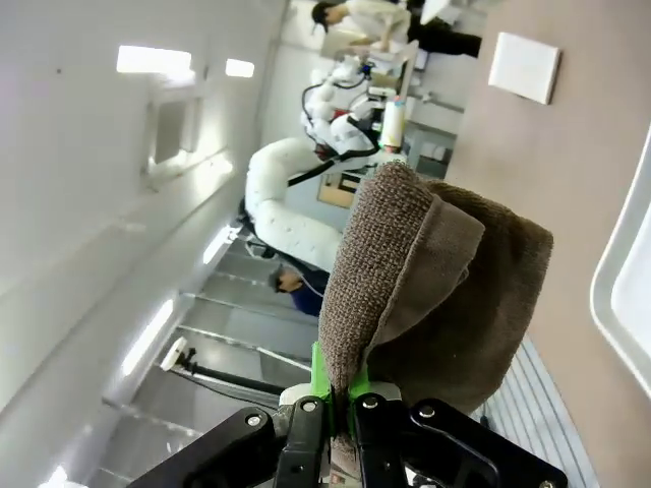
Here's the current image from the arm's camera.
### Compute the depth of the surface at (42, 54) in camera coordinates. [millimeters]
1206

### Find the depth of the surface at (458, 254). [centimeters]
11.3

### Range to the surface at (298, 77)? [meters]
5.172

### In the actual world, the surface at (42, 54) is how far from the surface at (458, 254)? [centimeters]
200.0

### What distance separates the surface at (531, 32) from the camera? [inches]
23.0

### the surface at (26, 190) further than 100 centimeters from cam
Yes.

